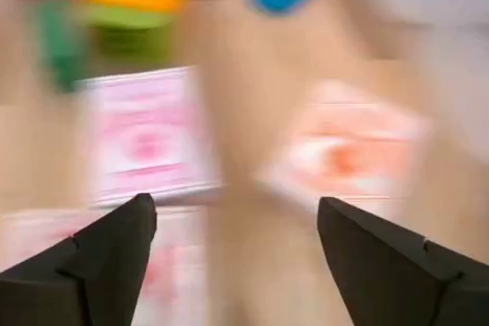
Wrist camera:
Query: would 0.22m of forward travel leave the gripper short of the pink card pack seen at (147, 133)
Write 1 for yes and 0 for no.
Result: 0
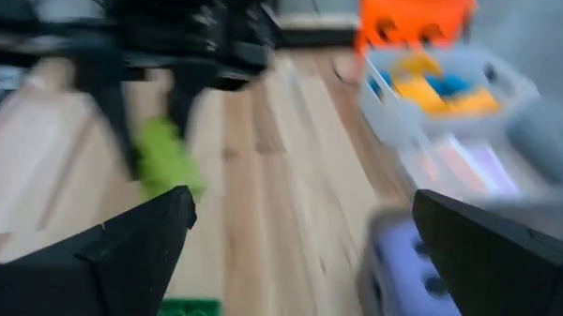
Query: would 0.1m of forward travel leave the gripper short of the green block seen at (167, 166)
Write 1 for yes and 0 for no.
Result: 0
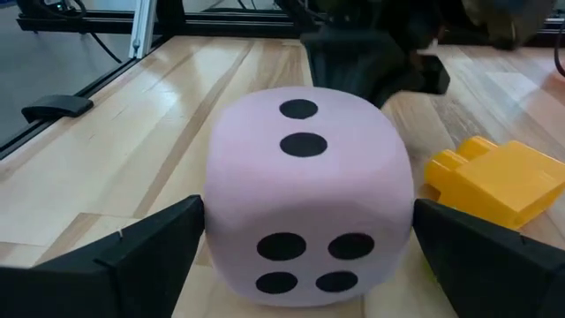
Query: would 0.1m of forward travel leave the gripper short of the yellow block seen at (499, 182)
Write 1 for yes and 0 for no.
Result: 0
